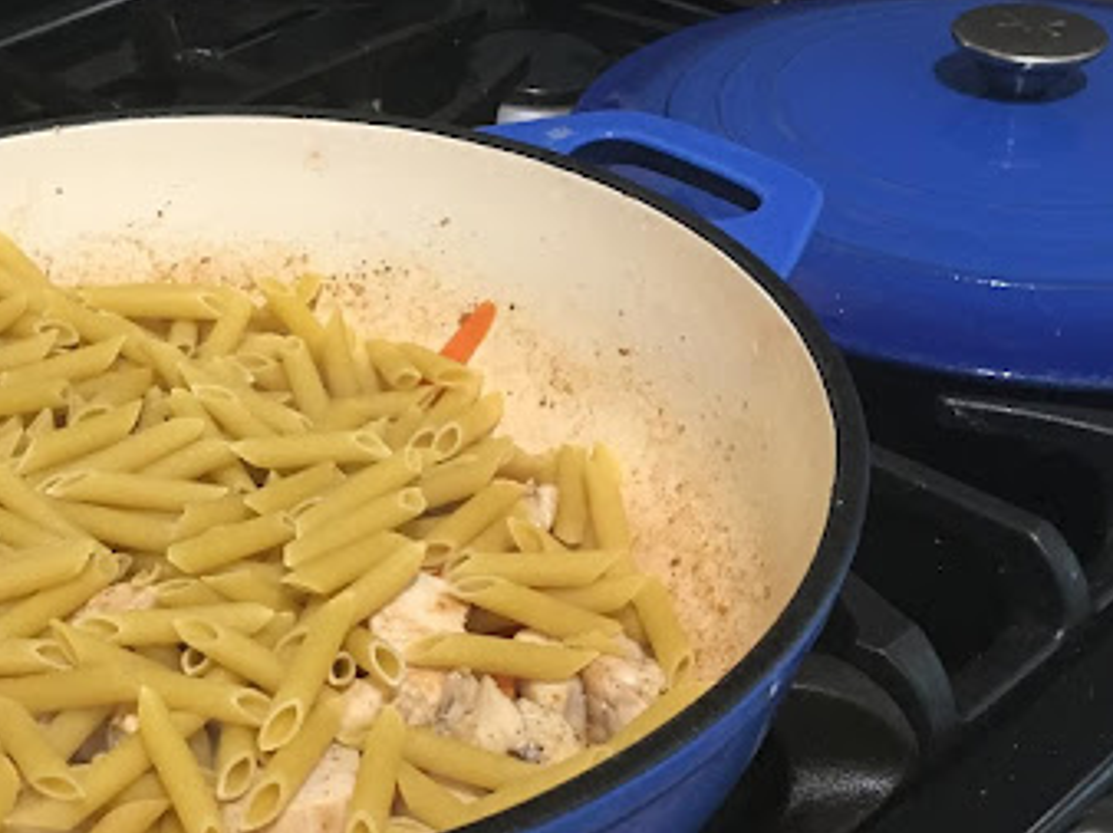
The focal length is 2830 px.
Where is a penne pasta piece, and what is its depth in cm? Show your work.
Location: (172, 620)
Opposite edges: (77, 627), (274, 614)
Span in the image = √((274 − 77)² + (627 − 614)²) = 197 px
Physical span ≈ 5.0 cm
Depth = focal length × physical span ÷ span in the image = 2830 × 5.0 ÷ 197 = 71.8 cm
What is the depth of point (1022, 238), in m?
0.801
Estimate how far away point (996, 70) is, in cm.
85.9
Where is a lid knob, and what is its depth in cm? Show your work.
Location: (1029, 47)
Opposite edges: (953, 41), (1104, 47)
Span in the image = √((1104 − 953)² + (47 − 41)²) = 151 px
Physical span ≈ 4.6 cm
Depth = focal length × physical span ÷ span in the image = 2830 × 4.6 ÷ 151 = 86.2 cm
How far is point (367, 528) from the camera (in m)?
0.744
